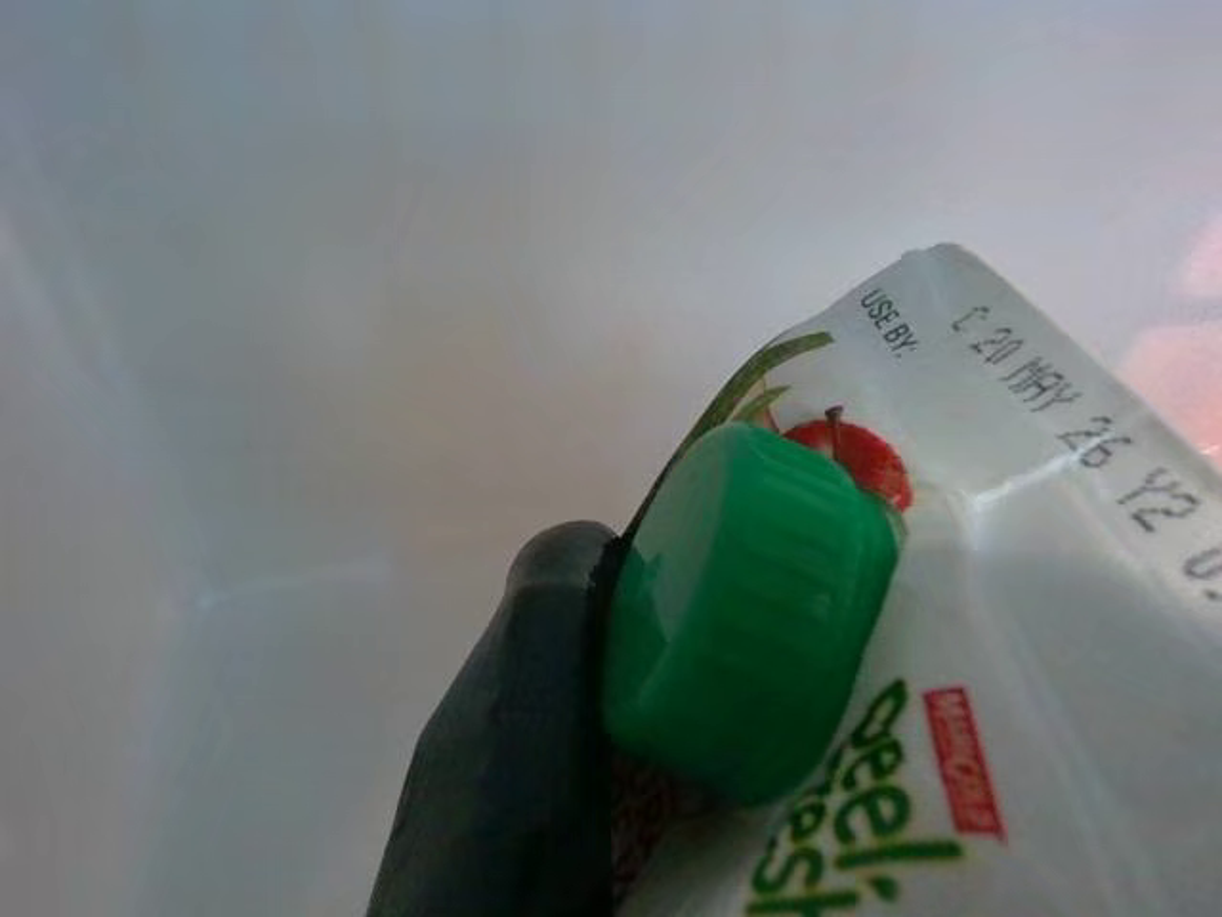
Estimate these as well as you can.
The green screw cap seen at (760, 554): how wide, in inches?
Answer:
0.9 inches
